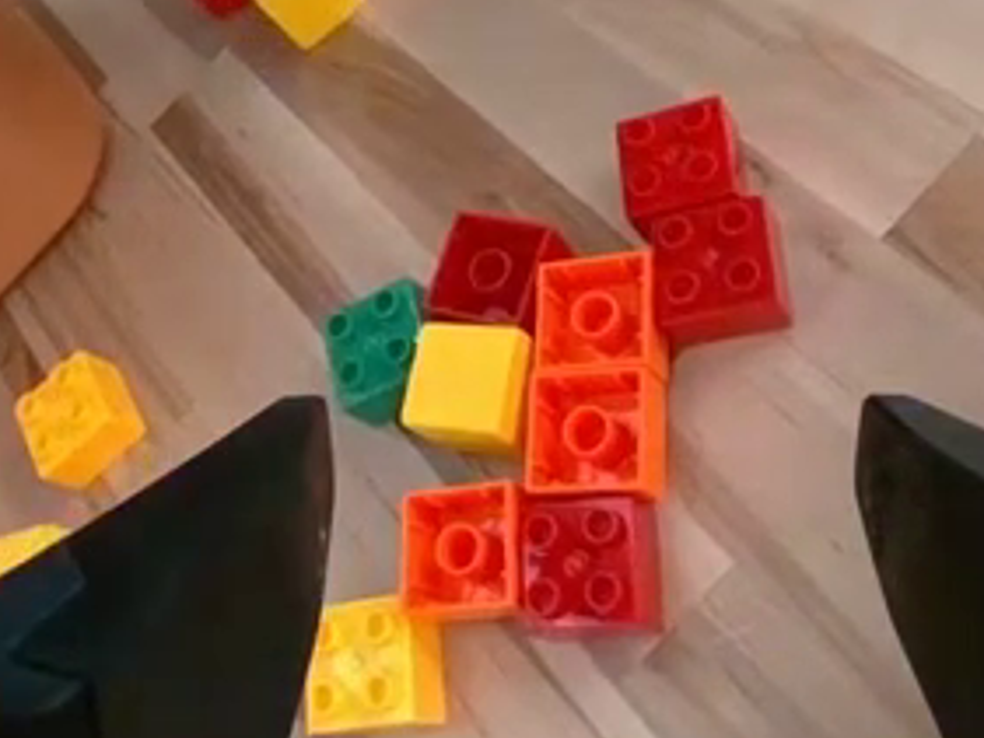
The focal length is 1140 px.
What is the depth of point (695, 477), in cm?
29.8
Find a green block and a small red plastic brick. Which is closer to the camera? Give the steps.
Green block: pixel (376, 327), depth ≈ 33.4 cm
Small red plastic brick: pixel (586, 536), depth ≈ 28.2 cm
Depths: 28.2 < 33.4
Closer to the camera: small red plastic brick
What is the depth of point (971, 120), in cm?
30.5
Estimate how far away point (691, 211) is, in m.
0.310
